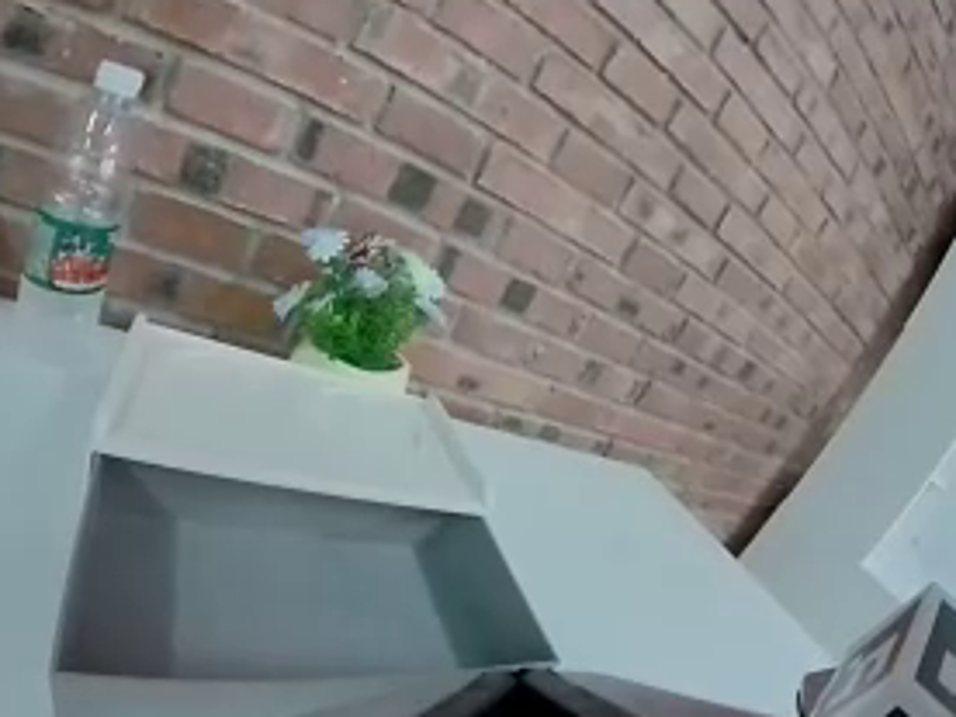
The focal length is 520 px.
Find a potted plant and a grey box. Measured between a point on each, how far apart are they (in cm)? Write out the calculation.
Potted plant: at (368, 292), depth ≈ 43.0 cm
Grey box: at (223, 607), depth ≈ 25.0 cm
Offset in the image plane ≈ 20.7 cm
Depth offset = 43.0 - 25.0 = 18.0 cm
Straight-line distance = √(offset in the image plane² + depth offset²) = √(20.7² + 18.0²) = 27.4 cm
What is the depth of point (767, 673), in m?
0.470
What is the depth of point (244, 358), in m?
0.352
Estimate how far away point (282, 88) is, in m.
0.408
